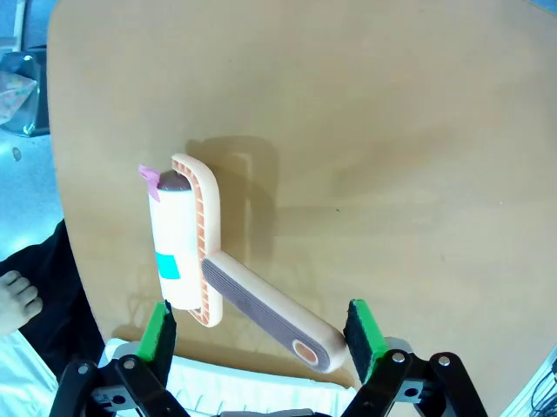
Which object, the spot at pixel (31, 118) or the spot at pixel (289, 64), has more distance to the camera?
The spot at pixel (31, 118).
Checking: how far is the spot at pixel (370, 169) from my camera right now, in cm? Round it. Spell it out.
Twenty-two centimetres.
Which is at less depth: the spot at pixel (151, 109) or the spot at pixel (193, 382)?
The spot at pixel (151, 109).
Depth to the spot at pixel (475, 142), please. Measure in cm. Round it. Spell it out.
Twenty centimetres.
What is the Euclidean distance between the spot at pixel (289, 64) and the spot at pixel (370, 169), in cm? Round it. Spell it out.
Ten centimetres.
